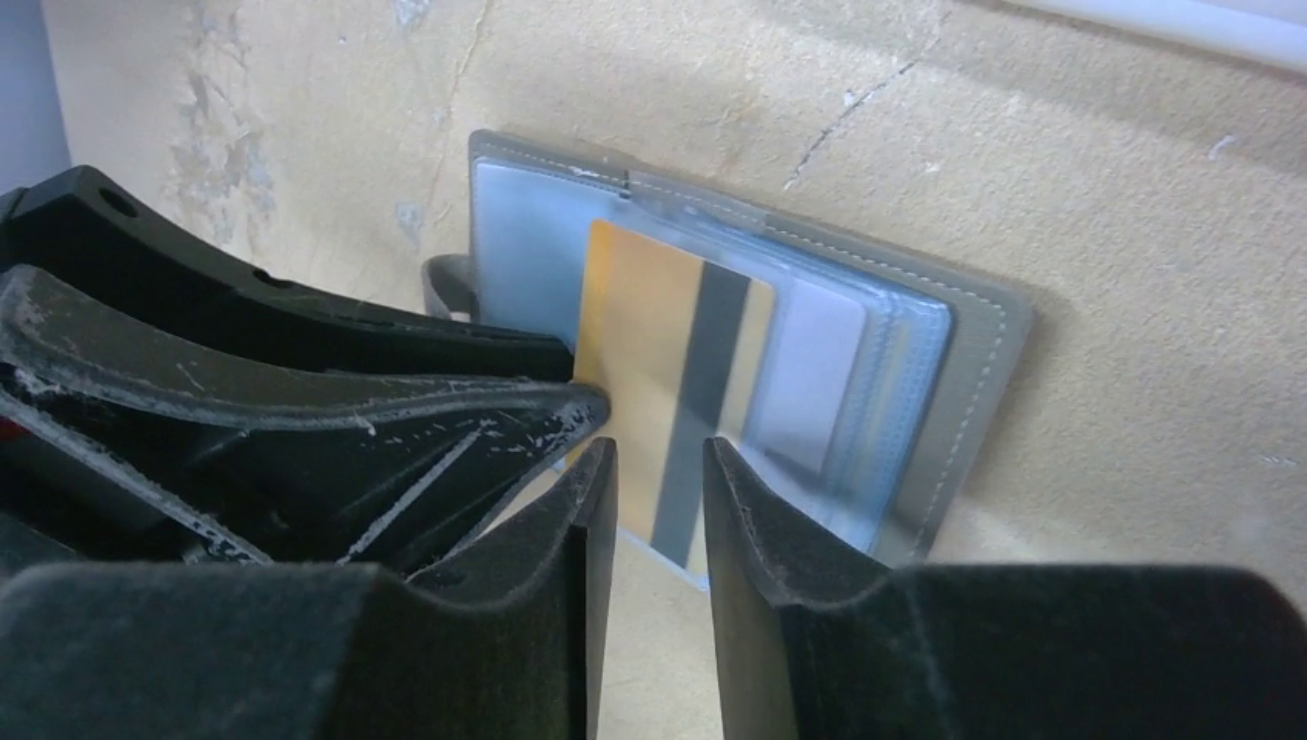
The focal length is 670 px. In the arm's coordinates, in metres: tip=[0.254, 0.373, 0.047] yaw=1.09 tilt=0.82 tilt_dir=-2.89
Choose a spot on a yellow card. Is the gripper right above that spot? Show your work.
Yellow card: at (674, 312)
Going straight down, the gripper lands at: (714, 417)
Gap right in the picture ≈ -0.012 m
Gap up in the picture ≈ 0.025 m
Picture right, in the arm's axes = (cos(yaw), sin(yaw)) = (cos(1.09), sin(1.09)) = (0.462, 0.887)
Picture up, in the arm's axes = (-sin(yaw), cos(yaw)) = (-0.887, 0.462)
Move = gap right × picture right + gap up × picture up = -0.012 × (0.462, 0.887) + 0.025 × (-0.887, 0.462) = (-0.028, 0.001) m
Target = tip + move = (0.254, 0.373) + (-0.028, 0.001) = (0.226, 0.374) m
Length of the move = √((-0.028)² + 0.001²) = 0.028 m
Lined up (within 0.02 m)? 0.028 ≥ 0.02, so no
